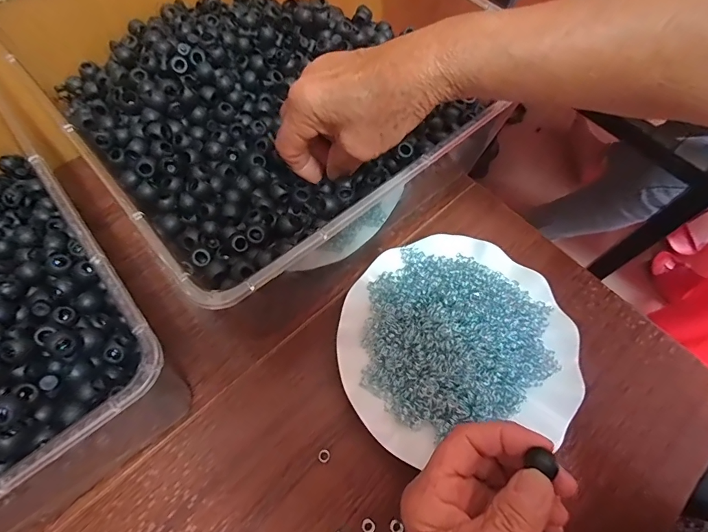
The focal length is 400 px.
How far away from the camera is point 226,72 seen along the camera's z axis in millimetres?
329

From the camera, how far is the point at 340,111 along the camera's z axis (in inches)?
8.97

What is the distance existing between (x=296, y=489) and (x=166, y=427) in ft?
0.350

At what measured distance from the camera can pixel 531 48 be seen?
0.644ft

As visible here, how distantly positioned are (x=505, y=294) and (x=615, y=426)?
0.427 feet

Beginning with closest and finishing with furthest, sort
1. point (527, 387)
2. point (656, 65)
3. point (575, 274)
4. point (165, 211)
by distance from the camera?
point (656, 65) < point (165, 211) < point (527, 387) < point (575, 274)

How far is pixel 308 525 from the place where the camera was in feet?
0.883

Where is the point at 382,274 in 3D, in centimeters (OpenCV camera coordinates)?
(2.4, 0.7, 33.3)

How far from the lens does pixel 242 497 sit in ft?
0.906

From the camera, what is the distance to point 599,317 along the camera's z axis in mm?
353

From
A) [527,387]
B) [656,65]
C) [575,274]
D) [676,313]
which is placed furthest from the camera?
[676,313]

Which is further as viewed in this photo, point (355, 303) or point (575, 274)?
point (575, 274)

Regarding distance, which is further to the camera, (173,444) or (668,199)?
(668,199)

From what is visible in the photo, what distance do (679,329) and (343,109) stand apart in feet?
2.946

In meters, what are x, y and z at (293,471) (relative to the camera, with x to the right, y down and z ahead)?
(-0.043, 0.145, 0.281)

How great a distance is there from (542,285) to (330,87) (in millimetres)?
233

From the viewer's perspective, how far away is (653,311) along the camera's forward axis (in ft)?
3.041

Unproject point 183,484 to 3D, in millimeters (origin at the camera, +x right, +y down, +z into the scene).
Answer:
(-120, 154, 280)

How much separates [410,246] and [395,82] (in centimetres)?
15.9

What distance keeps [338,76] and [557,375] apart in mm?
263

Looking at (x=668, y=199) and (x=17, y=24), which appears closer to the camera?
(x=17, y=24)

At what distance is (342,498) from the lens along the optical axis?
274 millimetres

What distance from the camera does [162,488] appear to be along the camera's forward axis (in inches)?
10.96
